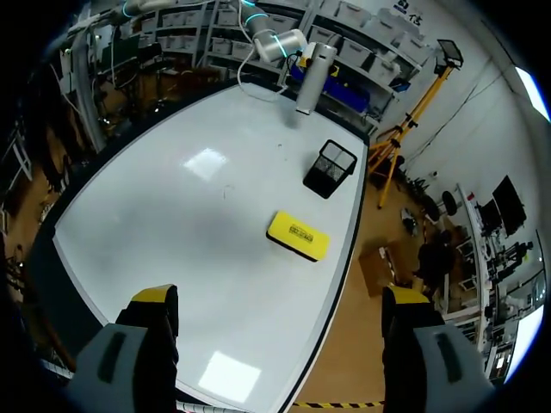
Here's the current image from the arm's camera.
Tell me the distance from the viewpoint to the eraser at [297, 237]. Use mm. The eraser at [297, 237] sits about 313 millimetres away.
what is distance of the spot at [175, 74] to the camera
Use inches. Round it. About 73 inches.
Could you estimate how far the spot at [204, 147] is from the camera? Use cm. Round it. Maybe 38 centimetres.
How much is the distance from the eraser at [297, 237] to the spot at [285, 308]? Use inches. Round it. I'd say 5 inches.
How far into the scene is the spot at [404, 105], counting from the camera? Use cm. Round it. Its depth is about 157 centimetres.
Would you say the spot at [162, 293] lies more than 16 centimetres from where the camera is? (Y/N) N
